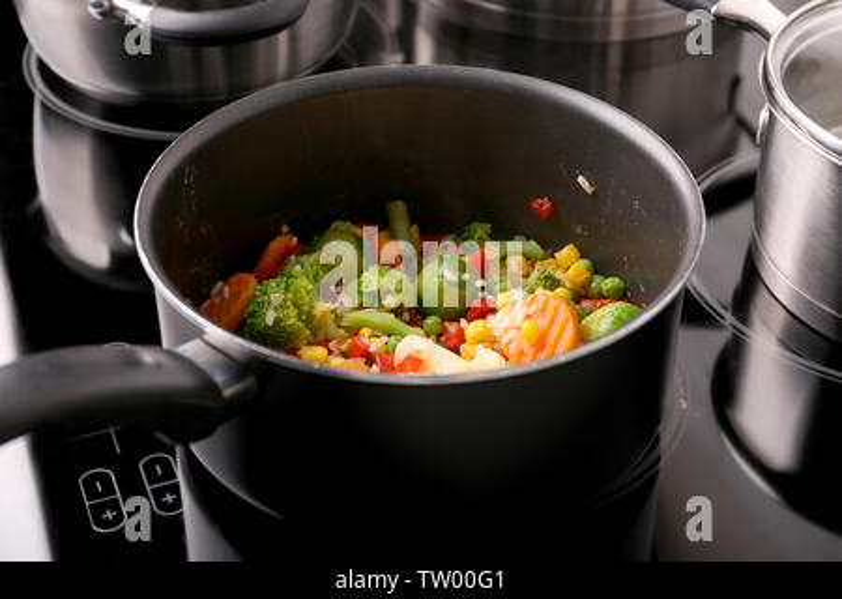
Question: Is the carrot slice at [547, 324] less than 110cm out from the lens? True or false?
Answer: True

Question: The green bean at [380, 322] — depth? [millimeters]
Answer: 621mm

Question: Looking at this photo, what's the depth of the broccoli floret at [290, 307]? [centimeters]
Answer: 61.1cm

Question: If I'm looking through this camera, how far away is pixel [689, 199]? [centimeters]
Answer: 57.8cm

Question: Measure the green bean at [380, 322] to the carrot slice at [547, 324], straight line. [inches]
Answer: 2.1in

